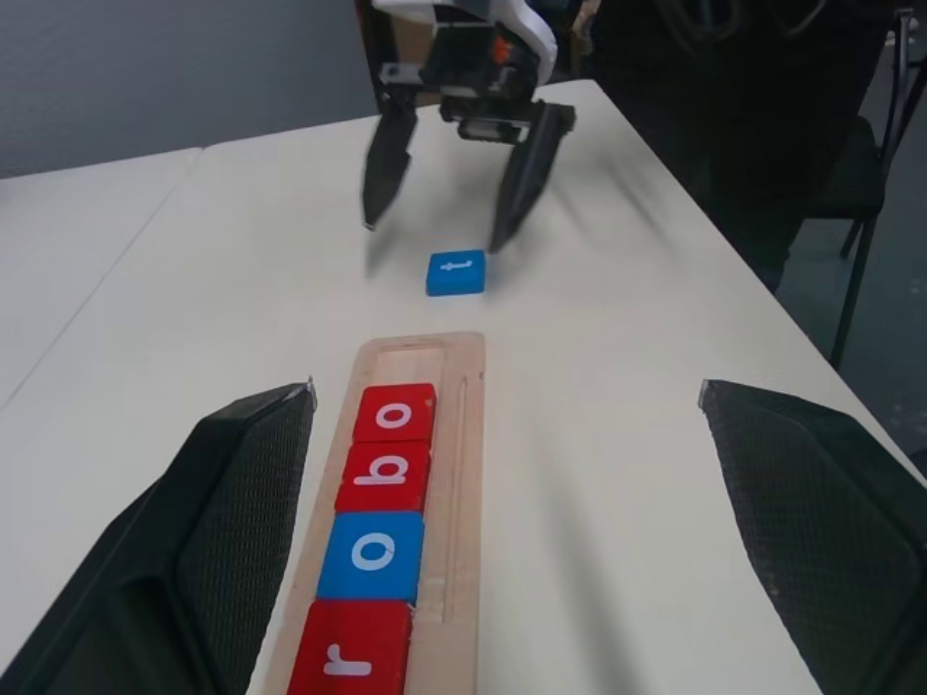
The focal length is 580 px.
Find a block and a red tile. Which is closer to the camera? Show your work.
Block: pixel (371, 561), depth ~ 19.7 cm
Red tile: pixel (384, 478), depth ~ 22.5 cm
Compare the depths: 19.7 < 22.5
Answer: block
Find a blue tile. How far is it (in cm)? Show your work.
Position in the image: (458, 271)
Edges: (428, 272), (484, 272)
Size in pixels = 484 - 428 = 56 px
True size ~ 3.4 cm
Distance from the camera = focal length * true size / size in pixels = 580 * 3.4 / 56 = 35.2 cm
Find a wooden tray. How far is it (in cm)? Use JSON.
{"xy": [449, 361], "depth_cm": 28.7}
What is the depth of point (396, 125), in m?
0.33
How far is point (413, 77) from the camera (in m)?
0.31
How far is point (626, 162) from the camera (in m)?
0.43
